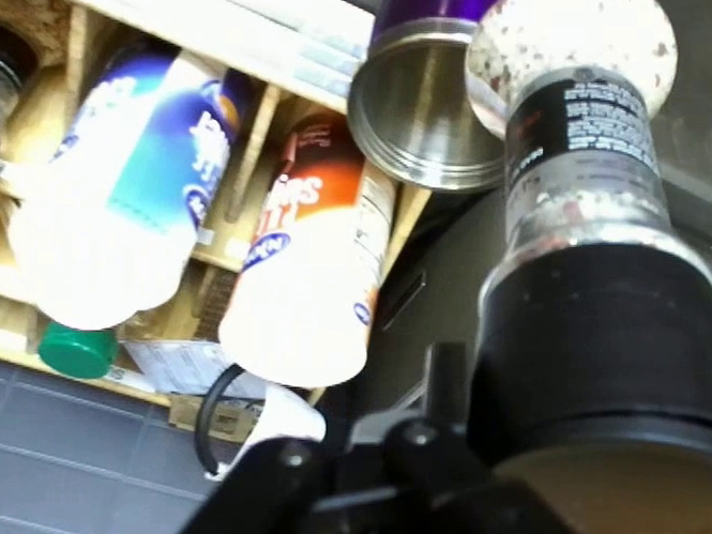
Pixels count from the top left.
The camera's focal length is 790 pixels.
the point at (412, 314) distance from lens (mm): 563
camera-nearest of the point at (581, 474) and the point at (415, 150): point at (581, 474)
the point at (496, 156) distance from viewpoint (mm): 346
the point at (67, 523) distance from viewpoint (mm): 568
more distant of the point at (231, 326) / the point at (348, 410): point at (348, 410)
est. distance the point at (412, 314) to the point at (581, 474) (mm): 443
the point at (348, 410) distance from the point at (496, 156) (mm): 330
